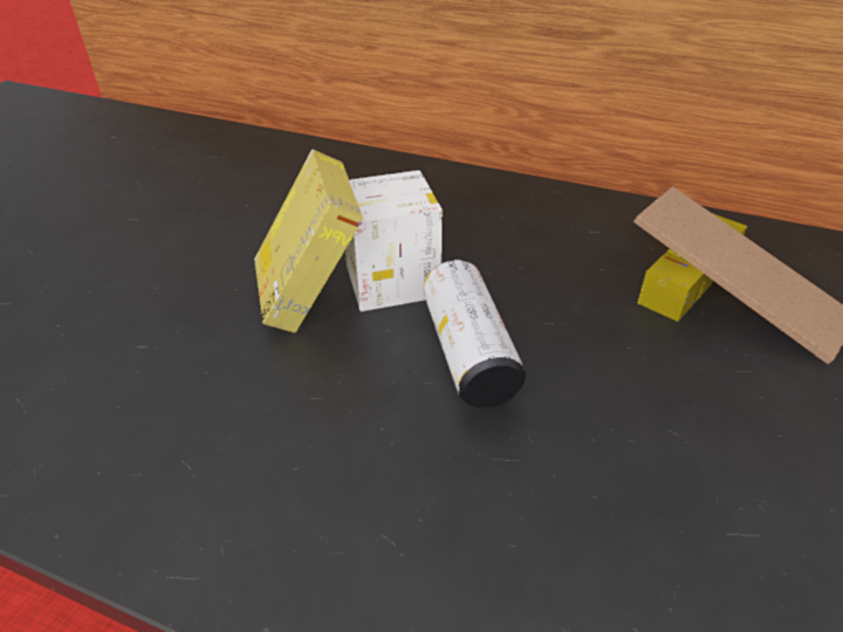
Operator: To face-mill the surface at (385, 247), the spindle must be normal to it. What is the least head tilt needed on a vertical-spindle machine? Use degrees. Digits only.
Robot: 90
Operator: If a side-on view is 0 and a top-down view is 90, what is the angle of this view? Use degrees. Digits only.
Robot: 41
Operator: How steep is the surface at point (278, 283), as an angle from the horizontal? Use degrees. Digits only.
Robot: 58
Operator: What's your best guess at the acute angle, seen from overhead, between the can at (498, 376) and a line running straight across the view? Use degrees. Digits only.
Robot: 78
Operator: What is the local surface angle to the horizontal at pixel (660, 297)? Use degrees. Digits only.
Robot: 90
